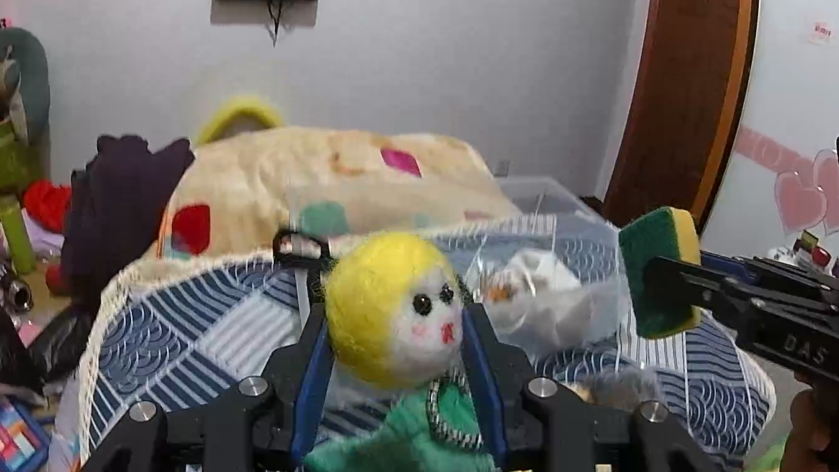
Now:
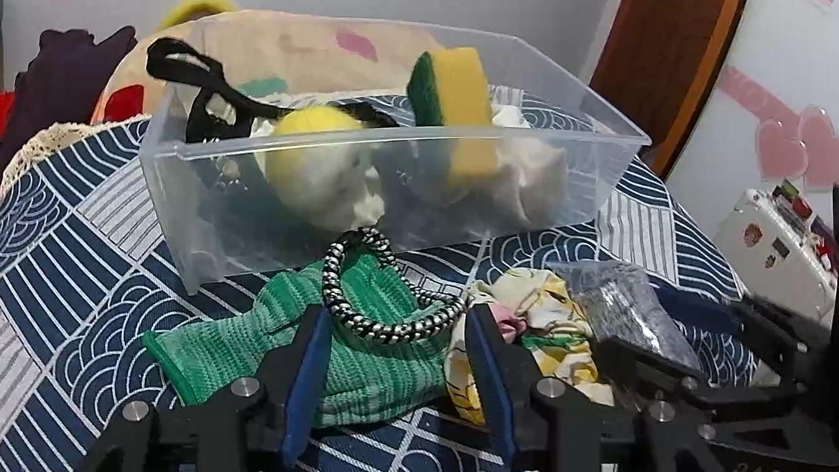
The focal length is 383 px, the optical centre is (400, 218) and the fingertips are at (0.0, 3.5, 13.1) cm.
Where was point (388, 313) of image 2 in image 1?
[470, 426]
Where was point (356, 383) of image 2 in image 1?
out of view
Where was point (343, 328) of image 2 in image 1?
[444, 439]
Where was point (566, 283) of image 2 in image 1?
[592, 390]
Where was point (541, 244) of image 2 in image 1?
[573, 359]
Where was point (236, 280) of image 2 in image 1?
[352, 406]
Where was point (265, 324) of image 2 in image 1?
[392, 441]
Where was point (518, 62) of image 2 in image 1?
[551, 206]
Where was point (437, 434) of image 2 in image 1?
out of view
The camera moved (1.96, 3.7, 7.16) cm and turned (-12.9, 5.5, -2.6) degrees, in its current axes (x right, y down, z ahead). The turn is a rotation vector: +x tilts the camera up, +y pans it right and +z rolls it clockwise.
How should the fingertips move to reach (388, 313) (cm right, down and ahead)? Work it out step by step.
Same point in image 1: (470, 426)
Lens distortion: too large to triangulate
Depth: about 13.9 cm
Right of the camera = (x - centre x) * depth / focal length = (388 - 400) * 13.9 / 383 = -0.4 cm
Down from the camera = (y - centre y) * depth / focal length = (313 - 218) * 13.9 / 383 = 3.4 cm
From the fingertips = (right, down, depth) - fingertips = (-0.4, 3.4, 13.9) - (0.0, 3.5, 13.1) = (-0.4, -0.1, 0.8) cm
Between the fingers? maybe
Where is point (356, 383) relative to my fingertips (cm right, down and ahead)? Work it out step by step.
Same point in image 1: out of view, so can't triangulate
Depth: about 11.8 cm
Right of the camera: about -1.4 cm
Down from the camera: about 5.5 cm
From the fingertips = (right, down, depth) - fingertips = (-1.4, 5.5, 11.8) - (0.0, 3.5, 13.1) = (-1.4, 2.0, -1.3) cm
Between the fingers? maybe
